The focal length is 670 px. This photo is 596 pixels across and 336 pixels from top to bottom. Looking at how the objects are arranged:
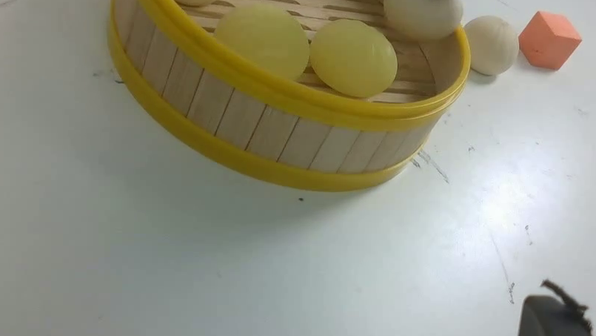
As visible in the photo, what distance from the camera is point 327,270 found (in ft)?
1.161

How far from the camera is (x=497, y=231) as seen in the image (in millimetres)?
429

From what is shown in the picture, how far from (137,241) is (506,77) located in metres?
0.375

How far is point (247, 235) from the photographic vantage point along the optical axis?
1.148 feet

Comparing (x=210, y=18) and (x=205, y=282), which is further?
(x=210, y=18)

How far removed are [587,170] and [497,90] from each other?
0.096 m

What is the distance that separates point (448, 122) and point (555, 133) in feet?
0.368

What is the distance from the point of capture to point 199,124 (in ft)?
1.203

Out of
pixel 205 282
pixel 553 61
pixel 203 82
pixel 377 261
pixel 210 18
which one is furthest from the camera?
pixel 553 61

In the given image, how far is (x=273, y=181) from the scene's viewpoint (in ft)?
1.250

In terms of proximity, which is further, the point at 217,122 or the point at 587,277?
the point at 587,277

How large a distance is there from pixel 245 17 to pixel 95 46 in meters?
0.094

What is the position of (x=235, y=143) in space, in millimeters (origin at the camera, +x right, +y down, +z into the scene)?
(-34, -13, 366)

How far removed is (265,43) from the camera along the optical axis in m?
0.367

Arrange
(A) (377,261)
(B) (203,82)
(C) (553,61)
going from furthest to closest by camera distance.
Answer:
(C) (553,61) → (A) (377,261) → (B) (203,82)

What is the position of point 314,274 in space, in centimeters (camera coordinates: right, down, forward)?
(0.9, 5.6, 34.9)

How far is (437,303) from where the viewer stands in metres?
0.368

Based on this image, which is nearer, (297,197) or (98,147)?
(98,147)

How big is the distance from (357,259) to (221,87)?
0.118 m

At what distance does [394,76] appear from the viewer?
0.415 metres

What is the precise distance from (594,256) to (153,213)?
302 mm

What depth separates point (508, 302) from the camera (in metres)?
0.390

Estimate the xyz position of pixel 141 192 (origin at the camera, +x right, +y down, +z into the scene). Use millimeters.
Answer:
(-79, 12, 342)
